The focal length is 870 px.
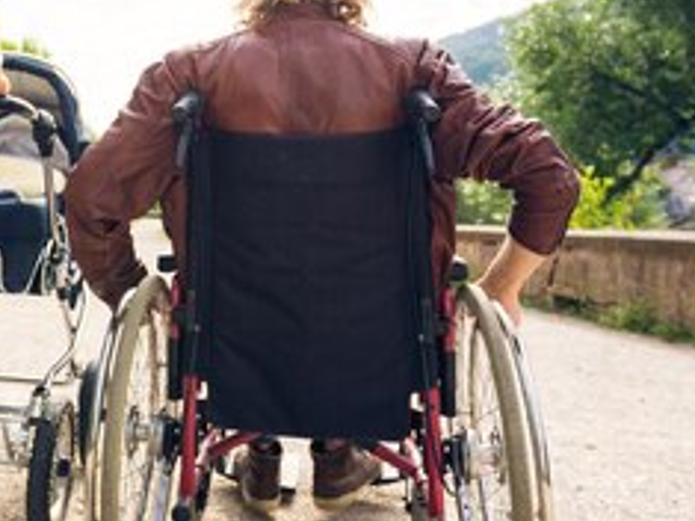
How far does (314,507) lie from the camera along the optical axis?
10.4 feet

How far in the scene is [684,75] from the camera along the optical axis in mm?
21737

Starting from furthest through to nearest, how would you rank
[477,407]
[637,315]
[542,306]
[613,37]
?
1. [613,37]
2. [542,306]
3. [637,315]
4. [477,407]

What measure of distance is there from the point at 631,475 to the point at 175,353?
7.73ft

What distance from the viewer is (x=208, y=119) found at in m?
2.20

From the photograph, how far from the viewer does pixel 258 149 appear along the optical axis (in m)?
2.16

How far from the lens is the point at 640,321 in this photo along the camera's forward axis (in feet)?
29.1

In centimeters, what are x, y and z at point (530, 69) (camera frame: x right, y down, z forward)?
(467, -519, 2431)

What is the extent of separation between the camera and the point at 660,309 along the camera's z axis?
868 cm

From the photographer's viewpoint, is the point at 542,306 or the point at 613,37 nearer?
the point at 542,306

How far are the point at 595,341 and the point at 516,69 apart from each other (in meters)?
18.2

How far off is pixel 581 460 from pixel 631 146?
786 inches

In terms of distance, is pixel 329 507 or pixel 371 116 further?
pixel 329 507

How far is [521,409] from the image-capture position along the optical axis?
2.07 metres

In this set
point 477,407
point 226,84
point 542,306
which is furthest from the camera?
point 542,306

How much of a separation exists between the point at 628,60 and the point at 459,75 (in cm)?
2209

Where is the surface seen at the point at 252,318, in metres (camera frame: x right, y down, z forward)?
(-0.25, 0.14, 2.25)

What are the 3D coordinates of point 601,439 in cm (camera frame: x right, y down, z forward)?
(112, 80, 457)

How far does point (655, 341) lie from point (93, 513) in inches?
273

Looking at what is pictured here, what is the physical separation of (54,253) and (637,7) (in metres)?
19.4

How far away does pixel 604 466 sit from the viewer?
4.09m

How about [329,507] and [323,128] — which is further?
[329,507]

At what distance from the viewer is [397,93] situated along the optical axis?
7.28 ft
